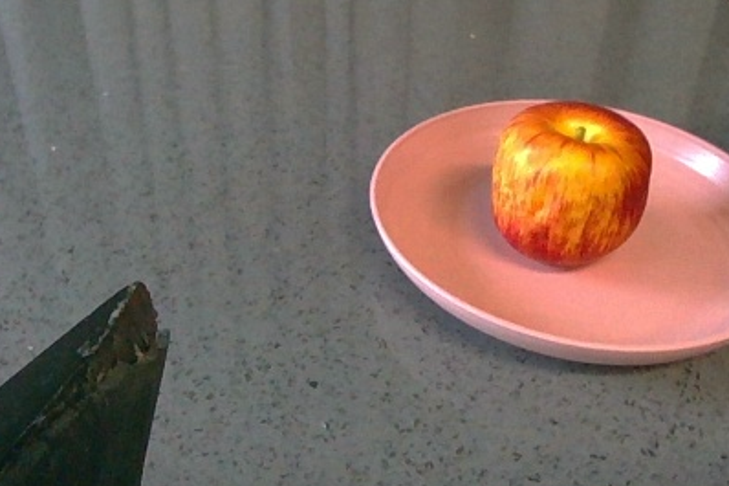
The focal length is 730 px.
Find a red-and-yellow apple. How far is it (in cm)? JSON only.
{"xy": [572, 178], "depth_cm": 29.8}
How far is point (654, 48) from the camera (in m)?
0.58
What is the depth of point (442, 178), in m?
0.39
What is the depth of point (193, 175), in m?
0.41
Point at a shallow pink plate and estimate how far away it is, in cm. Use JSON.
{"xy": [715, 276], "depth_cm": 33.0}
